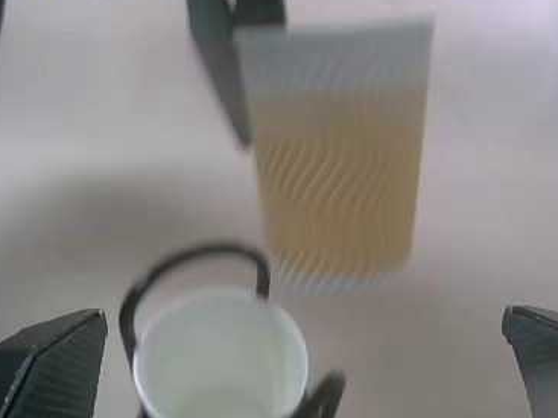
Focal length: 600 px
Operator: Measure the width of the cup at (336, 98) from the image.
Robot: Around 5.7 centimeters.
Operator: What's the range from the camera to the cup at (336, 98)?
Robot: Around 18.9 centimeters.
